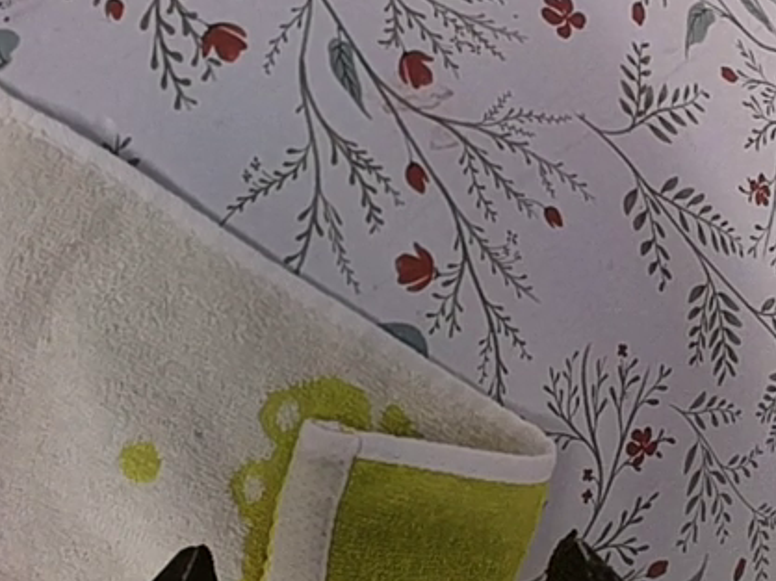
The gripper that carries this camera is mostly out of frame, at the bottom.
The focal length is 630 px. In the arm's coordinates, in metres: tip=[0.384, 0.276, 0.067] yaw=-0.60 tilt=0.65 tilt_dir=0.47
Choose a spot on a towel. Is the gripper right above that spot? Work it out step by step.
Towel: pixel (47, 385)
Going straight down, the gripper lands at: (308, 499)
Gap right in the image ≈ -0.061 m
Gap up in the image ≈ 0.027 m
Image right, in the arm's axes = (cos(yaw), sin(yaw)) = (cos(-0.60), sin(-0.60)) = (0.825, -0.565)
Image up, in the arm's axes = (-sin(yaw), cos(yaw)) = (0.565, 0.825)
Move = gap right * image right + gap up * image up = -0.061 * (0.825, -0.565) + 0.027 * (0.565, 0.825) = (-0.035, 0.057) m
New position = tip + move = (0.384, 0.276) + (-0.035, 0.057) = (0.349, 0.333) m
Length of the move = sqrt((-0.035)^2 + 0.057^2) = 0.067 m
Lined up (within 0.02 m)? 0.067 >= 0.02, so no
